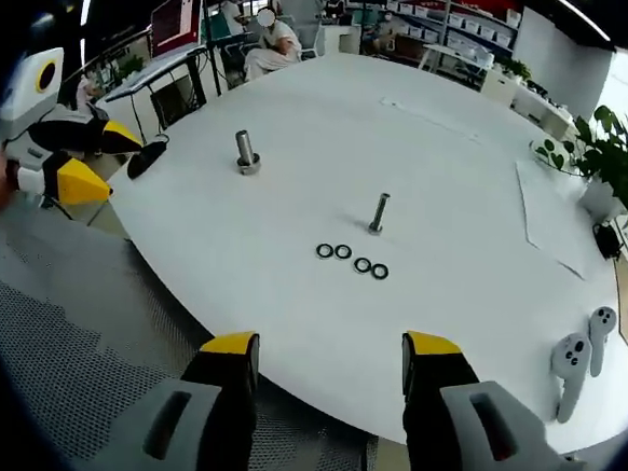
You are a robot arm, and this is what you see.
Does the photo show a desk? yes
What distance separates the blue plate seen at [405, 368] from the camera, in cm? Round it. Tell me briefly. I can't see the blue plate here.
Give a pixel on a slim threaded stud, and its distance along the optical axis in cm. [378, 211], 23 centimetres
